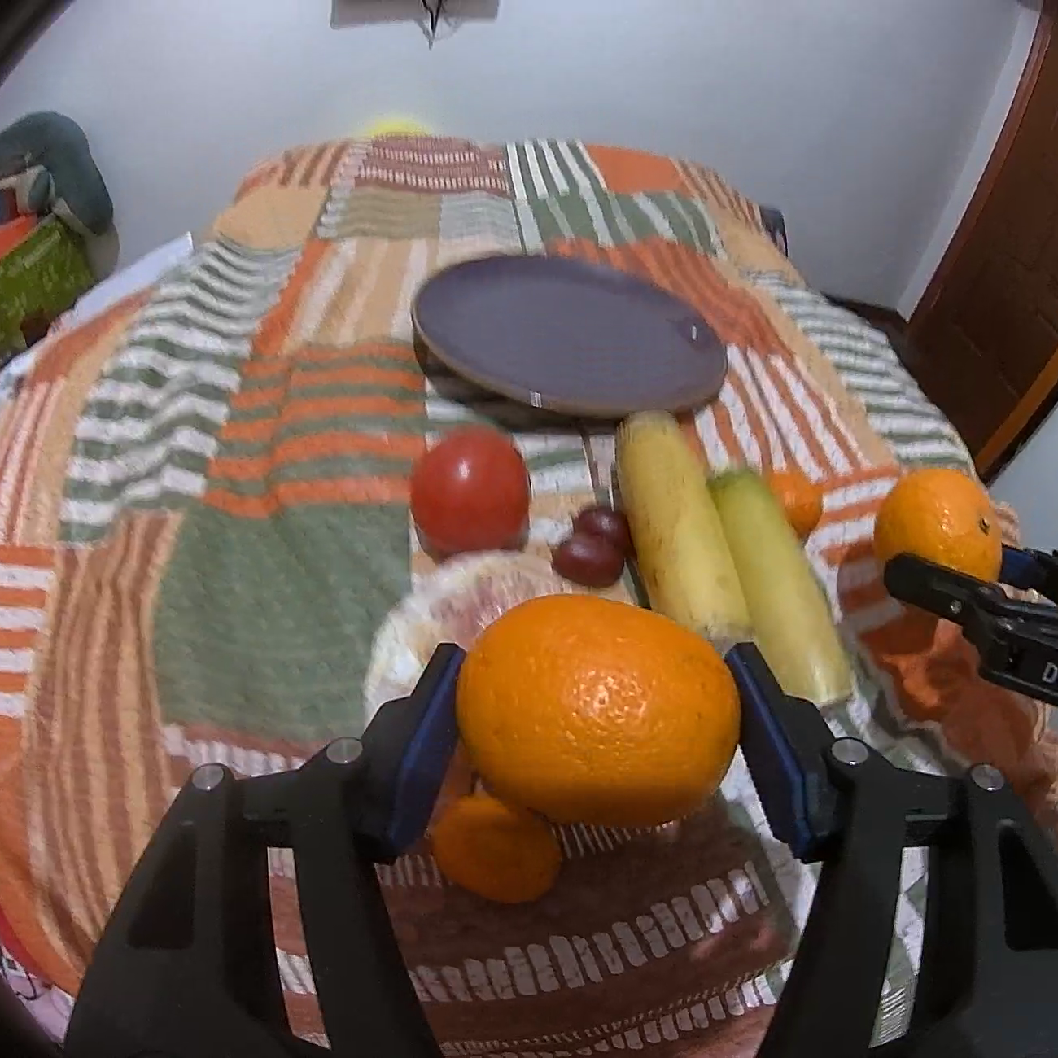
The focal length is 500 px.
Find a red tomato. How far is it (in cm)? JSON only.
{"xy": [469, 501], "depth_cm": 17.1}
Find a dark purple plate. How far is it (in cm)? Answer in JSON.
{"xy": [568, 336], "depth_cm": 28.8}
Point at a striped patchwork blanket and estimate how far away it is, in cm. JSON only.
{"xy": [193, 548], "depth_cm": 15.1}
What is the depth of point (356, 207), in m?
0.367
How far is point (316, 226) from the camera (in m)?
0.345
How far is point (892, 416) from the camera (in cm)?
33.6
